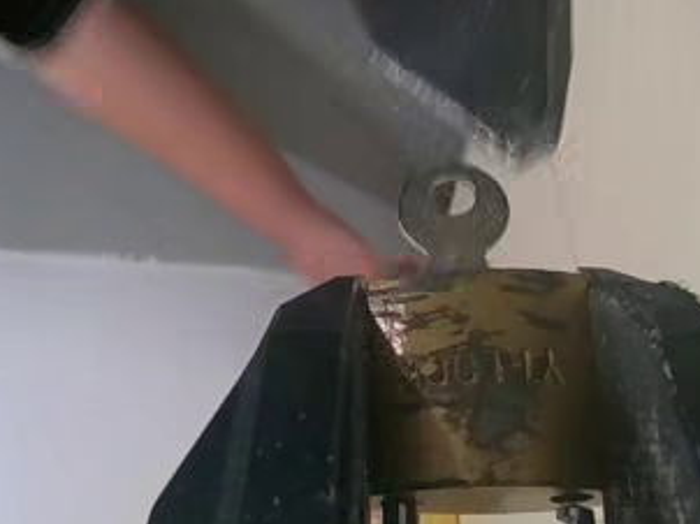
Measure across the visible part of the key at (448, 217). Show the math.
Physical size ≈ 1.4 cm
Endpoints: (399, 217), (508, 217)
Apparent size = 508 - 399 = 109 px
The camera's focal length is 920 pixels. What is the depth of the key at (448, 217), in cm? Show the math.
Distance from the camera = focal length * physical size / apparent size = 920 * 1.4 / 109 = 11.8 cm
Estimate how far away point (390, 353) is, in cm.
9.3
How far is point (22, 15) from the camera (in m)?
0.166
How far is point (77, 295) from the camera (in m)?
0.877
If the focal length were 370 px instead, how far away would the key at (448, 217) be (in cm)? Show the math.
Distance from the camera = focal length * physical size / apparent size = 370 * 1.4 / 109 = 4.8 cm
